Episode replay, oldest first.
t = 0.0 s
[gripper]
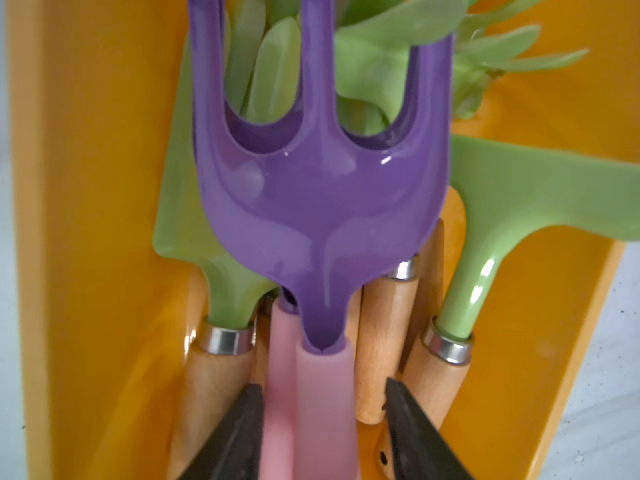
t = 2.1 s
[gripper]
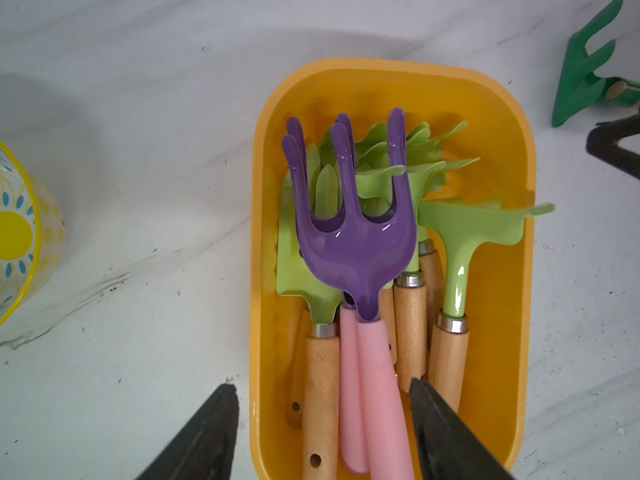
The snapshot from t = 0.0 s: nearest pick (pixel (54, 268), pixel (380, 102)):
Pixel (54, 268)
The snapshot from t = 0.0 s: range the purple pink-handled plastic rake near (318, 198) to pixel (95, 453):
10.0 cm
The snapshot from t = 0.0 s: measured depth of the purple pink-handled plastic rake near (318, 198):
7.0 cm
